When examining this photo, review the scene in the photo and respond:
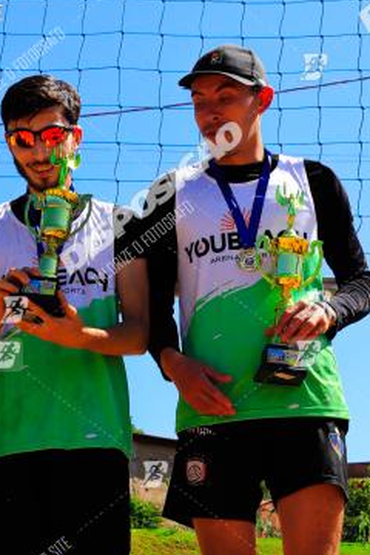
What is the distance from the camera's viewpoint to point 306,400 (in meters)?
3.41

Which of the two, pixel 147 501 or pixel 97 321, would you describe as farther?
pixel 147 501

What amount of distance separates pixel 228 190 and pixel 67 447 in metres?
0.99

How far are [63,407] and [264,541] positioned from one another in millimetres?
20674

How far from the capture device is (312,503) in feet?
11.0

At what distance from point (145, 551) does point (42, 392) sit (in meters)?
17.0

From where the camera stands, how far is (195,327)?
3.61 metres

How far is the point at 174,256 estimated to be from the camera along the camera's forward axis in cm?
371

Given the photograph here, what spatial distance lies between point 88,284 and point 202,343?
41 centimetres

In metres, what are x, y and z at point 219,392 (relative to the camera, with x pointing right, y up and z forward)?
(0.11, -0.35, 3.40)

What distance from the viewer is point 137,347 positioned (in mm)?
3477

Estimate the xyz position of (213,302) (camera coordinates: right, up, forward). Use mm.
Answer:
(89, -82, 3576)

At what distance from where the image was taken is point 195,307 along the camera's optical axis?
363cm

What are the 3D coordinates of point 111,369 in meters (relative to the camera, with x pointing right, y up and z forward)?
(-0.23, -0.29, 3.52)

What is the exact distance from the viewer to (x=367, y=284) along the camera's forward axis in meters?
3.77

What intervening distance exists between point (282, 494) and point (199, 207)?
961 millimetres

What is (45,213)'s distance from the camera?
11.2 feet

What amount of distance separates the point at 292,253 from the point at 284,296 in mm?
137

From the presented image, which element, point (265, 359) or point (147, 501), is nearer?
point (265, 359)

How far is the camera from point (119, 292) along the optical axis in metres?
3.63
